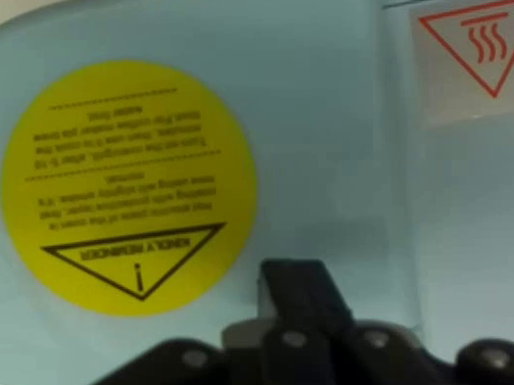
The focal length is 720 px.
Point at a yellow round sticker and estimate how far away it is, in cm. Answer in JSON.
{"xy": [129, 188], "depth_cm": 18.1}
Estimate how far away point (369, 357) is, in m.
0.123
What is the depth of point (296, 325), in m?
0.133
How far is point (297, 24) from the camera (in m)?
0.173
